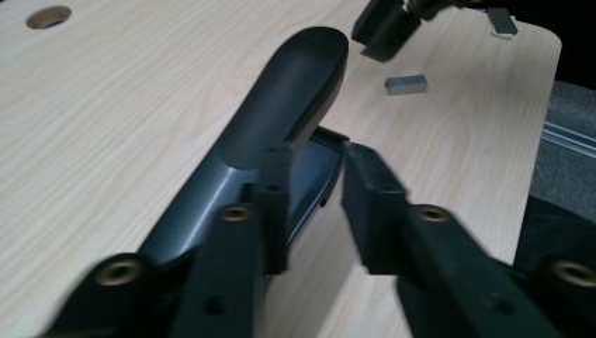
[INFO] farther object (the spot at pixel (481,135) | the spot at pixel (373,276)): spot at pixel (481,135)
[INFO] the spot at pixel (241,166) camera distance (centimeters): 11.0
[INFO] proximity winner the spot at pixel (363,183) vs the spot at pixel (494,234): spot at pixel (363,183)
[INFO] depth to the spot at pixel (489,175) (centimeters): 22.4
[INFO] Euclidean the spot at pixel (481,135)–the spot at pixel (241,166) (centimeters): 21.6
[INFO] range the spot at pixel (489,175) to the spot at pixel (363,183) (centimeters): 18.5
[INFO] depth at the spot at pixel (439,114) (centimeters): 25.7
